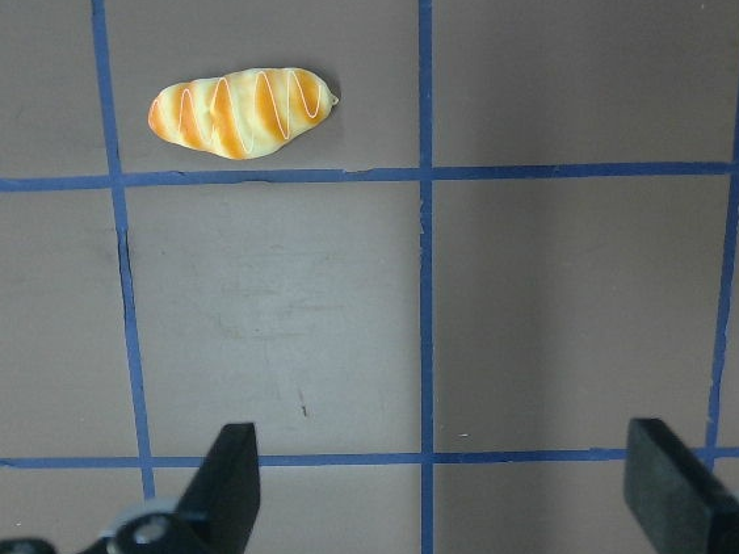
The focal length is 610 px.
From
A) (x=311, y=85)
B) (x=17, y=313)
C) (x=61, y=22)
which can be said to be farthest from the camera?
(x=17, y=313)

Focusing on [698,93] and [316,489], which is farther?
[316,489]

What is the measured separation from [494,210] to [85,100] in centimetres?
32.0

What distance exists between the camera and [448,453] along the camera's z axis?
51.8 centimetres

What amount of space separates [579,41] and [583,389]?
0.895ft

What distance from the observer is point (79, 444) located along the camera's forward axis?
1.746 feet

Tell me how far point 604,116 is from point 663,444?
1.254ft

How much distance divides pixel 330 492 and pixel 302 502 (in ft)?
0.08

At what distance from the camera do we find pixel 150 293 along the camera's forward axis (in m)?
0.50

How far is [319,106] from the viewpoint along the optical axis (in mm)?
437

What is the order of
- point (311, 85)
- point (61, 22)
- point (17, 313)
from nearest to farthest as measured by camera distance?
point (311, 85)
point (61, 22)
point (17, 313)

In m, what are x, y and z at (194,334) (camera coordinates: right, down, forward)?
(-0.142, 0.047, 0.507)

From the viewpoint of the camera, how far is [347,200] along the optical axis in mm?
478

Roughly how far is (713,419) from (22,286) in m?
0.58

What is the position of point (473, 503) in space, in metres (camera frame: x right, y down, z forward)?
(0.090, 0.196, 0.527)

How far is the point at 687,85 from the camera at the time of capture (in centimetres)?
44.7

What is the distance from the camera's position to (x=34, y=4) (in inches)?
18.11

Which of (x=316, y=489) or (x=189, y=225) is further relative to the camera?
(x=316, y=489)

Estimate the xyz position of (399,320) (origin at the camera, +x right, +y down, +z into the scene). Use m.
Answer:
(0.025, 0.036, 0.496)

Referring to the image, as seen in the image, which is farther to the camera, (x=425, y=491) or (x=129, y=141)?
(x=425, y=491)

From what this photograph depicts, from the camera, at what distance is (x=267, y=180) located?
0.48 metres

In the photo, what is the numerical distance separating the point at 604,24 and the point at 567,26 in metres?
0.03

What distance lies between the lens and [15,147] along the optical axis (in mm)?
482
